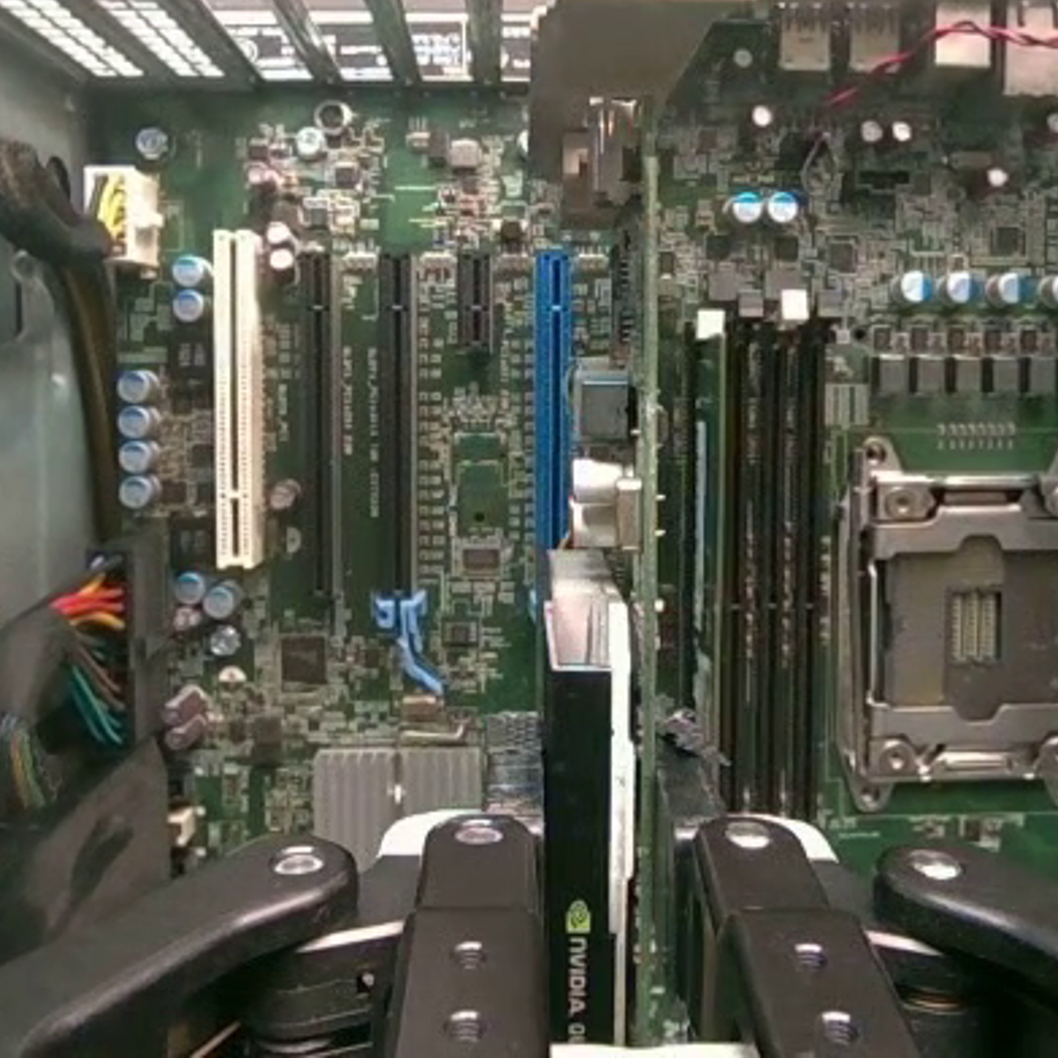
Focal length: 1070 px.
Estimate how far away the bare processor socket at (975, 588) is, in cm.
29.3
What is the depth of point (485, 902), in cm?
9.6
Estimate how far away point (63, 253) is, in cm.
22.6
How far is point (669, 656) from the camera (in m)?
0.29
